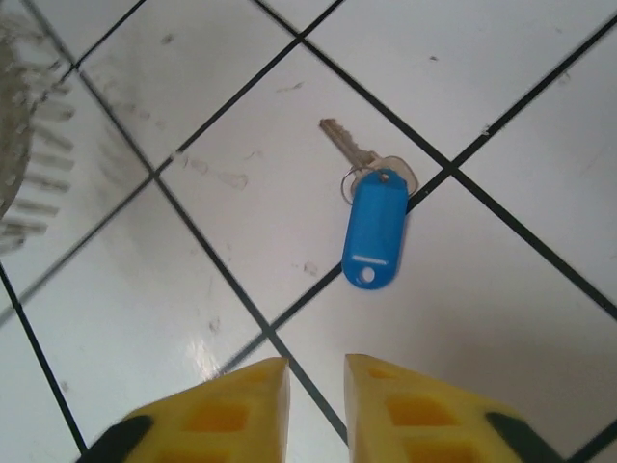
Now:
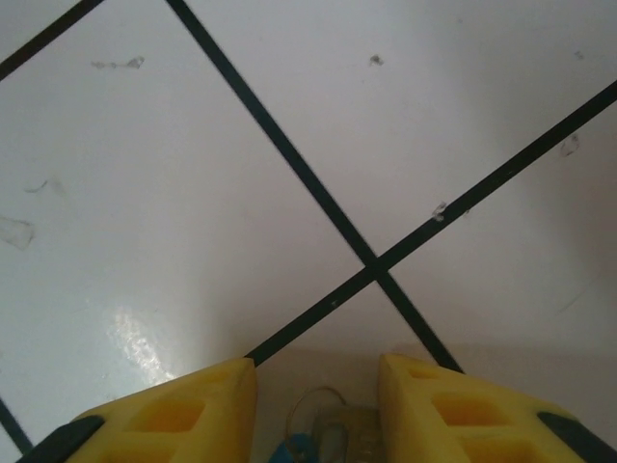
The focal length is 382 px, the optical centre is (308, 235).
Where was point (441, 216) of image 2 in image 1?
[487, 132]
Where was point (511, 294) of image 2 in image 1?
[543, 170]
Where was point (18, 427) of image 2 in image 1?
[241, 289]
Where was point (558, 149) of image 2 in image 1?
[557, 82]
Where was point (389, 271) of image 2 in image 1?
[459, 168]
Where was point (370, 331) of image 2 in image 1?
[452, 205]
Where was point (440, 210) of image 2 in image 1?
[486, 129]
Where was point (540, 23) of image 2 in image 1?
[530, 20]
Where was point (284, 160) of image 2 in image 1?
[386, 119]
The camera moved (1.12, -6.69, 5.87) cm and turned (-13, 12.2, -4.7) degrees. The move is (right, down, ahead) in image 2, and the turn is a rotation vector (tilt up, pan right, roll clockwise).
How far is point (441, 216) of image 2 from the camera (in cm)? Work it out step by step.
Same point in image 1: (487, 132)
Lens distortion: small
With the camera's turn undone = (487, 132) rotated by (13, -12.2, 4.7) degrees = (417, 56)
Disparity in y = 56 - 216 = -160 px
Pixels from centre = 56 - 235 = -179 px
Depth = (focal length * move down - pixels from centre * move ahead) / disparity = (382 * (-6.69) - (-179) * 5.87) / (-160) = (-2555.58 - (-1050.73)) / (-160) = -1504.85 / (-160) = 9.4 cm
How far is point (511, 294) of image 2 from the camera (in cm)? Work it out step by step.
Same point in image 1: (543, 170)
Lens distortion: small
With the camera's turn undone = (543, 170) rotated by (13, -12.2, 4.7) degrees = (460, 103)
Disparity in y = 103 - 294 = -191 px
Pixels from centre = 103 - 235 = -132 px
Depth = (focal length * move down - pixels from centre * move ahead) / disparity = (382 * (-6.69) - (-132) * 5.87) / (-191) = (-2555.58 - (-774.84)) / (-191) = -1780.74 / (-191) = 9.3 cm
